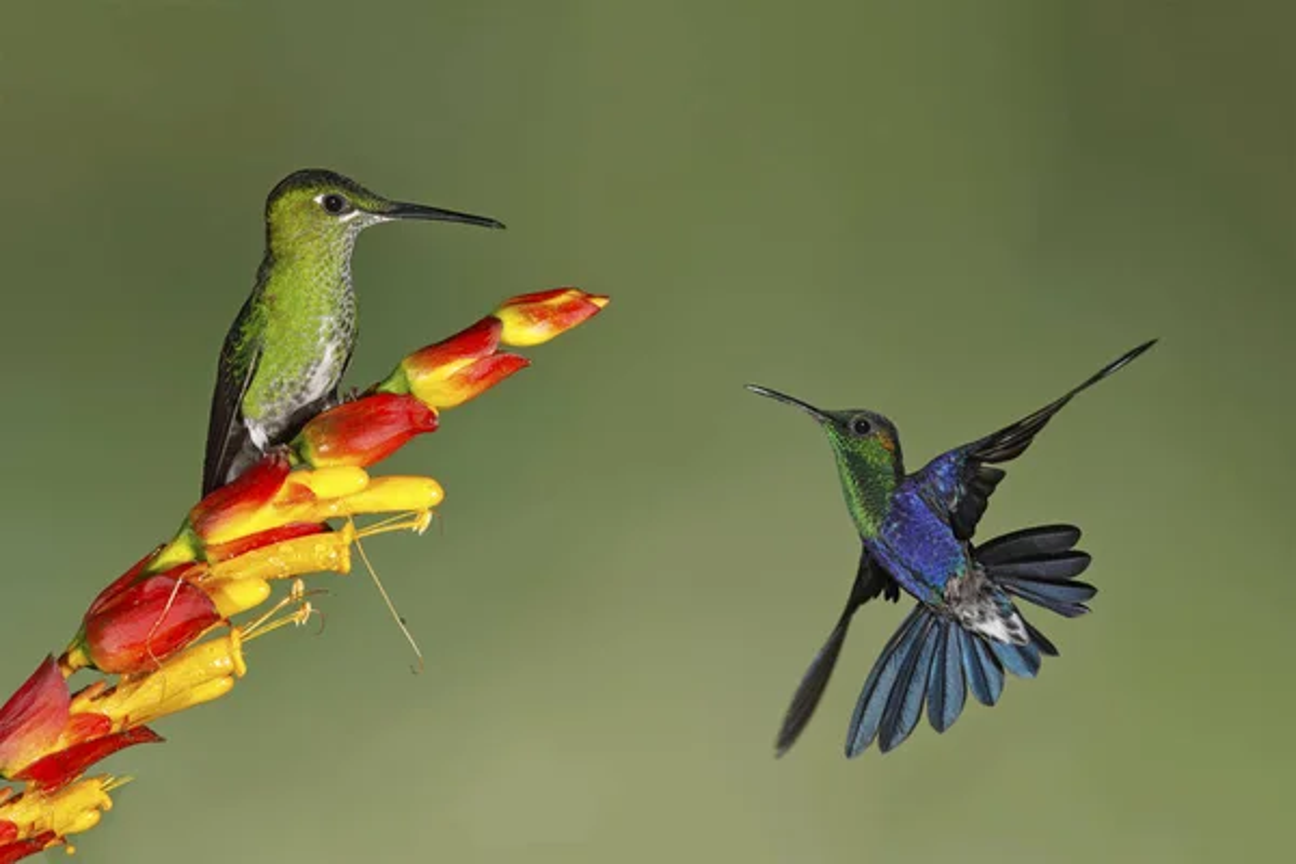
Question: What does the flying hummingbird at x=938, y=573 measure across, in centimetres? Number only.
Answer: 9.7

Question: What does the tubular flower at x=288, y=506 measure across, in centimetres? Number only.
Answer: 1.5

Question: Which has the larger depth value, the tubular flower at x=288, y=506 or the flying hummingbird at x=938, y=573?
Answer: flying hummingbird

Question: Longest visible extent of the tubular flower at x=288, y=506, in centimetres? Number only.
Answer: 5.7

